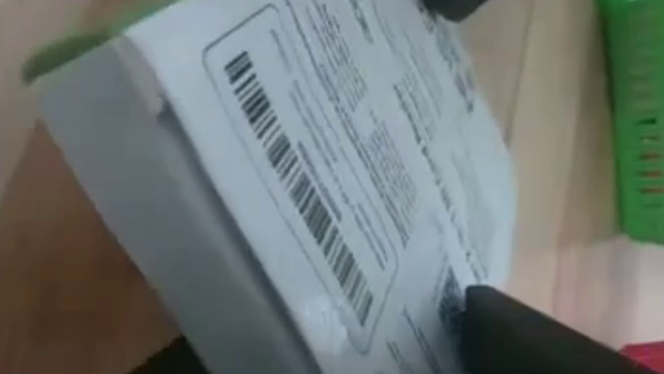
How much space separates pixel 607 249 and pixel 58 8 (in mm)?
233

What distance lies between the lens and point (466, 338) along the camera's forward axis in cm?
10.3

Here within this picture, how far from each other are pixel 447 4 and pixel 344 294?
0.073m

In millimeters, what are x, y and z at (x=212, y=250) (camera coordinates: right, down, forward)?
(-12, 6, 60)

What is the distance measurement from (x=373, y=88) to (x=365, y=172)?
15 mm

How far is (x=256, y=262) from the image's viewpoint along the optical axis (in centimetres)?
6.2

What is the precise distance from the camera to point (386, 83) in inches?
3.86

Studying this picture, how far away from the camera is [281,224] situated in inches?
2.59

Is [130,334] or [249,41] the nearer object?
[249,41]

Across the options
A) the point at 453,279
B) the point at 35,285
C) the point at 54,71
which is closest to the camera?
the point at 54,71

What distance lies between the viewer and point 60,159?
8.5cm

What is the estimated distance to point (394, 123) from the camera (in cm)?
9.6

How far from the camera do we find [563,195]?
224 mm

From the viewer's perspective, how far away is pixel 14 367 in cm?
7.9

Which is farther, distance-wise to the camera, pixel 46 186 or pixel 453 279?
pixel 453 279

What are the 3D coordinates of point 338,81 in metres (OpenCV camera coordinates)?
(0.001, -0.014, 0.084)

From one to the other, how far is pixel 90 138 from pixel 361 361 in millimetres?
40

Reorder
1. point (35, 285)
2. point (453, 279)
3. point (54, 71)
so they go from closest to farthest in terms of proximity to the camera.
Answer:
point (54, 71) → point (35, 285) → point (453, 279)

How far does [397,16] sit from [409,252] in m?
0.044

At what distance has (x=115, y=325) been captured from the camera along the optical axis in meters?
0.090

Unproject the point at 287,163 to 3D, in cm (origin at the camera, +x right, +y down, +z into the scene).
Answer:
(-0.5, -0.3, 6.9)

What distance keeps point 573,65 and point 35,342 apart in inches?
8.33

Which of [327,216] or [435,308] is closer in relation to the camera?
[327,216]
